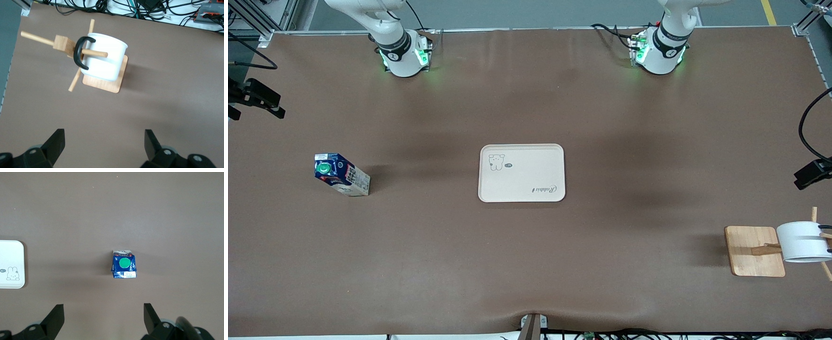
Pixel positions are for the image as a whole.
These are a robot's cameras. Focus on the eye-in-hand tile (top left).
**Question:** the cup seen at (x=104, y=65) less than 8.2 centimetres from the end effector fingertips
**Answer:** Nope.

